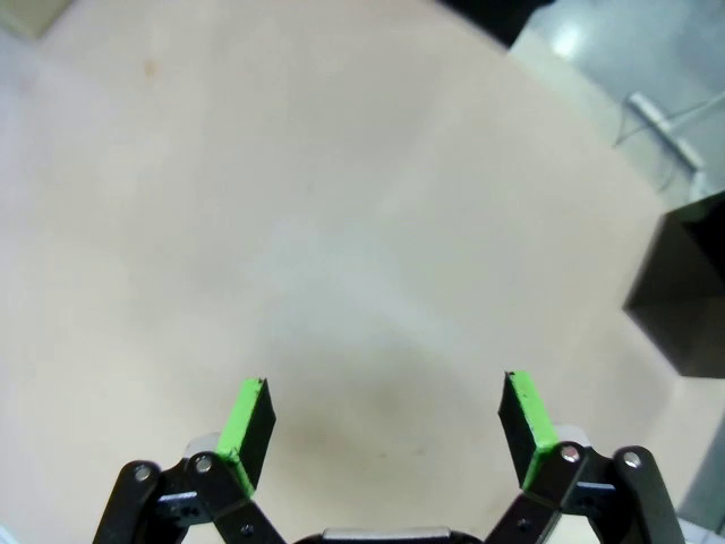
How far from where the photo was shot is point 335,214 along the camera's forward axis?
0.280 metres

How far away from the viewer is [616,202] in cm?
31.2

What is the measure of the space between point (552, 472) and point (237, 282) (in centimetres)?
22.8

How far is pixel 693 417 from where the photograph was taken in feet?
0.985

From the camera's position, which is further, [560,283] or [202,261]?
[560,283]

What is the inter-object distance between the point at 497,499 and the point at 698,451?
24.8 cm

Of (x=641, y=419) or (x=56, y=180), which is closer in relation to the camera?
(x=56, y=180)

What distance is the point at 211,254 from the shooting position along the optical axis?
267mm

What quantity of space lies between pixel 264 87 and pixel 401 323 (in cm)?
20.2

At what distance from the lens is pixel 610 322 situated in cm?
29.8

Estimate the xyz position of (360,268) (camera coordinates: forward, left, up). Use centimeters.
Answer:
(27.8, 0.1, 0.8)

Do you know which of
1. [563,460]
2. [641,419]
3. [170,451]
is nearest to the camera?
[563,460]

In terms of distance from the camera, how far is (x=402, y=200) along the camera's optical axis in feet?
0.941

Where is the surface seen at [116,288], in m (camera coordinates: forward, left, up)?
(0.256, 0.175, -0.006)

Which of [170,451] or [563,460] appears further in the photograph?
[170,451]

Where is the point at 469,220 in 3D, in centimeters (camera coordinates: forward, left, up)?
(29.1, -7.8, 4.4)

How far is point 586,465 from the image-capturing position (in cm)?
8.8

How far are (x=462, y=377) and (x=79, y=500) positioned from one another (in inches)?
12.27

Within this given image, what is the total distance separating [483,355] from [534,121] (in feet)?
0.647

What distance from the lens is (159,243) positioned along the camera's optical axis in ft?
0.865

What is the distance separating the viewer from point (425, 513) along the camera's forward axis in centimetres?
26.4

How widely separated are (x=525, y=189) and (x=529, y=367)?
0.136 m

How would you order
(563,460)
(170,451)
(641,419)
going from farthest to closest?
(641,419), (170,451), (563,460)
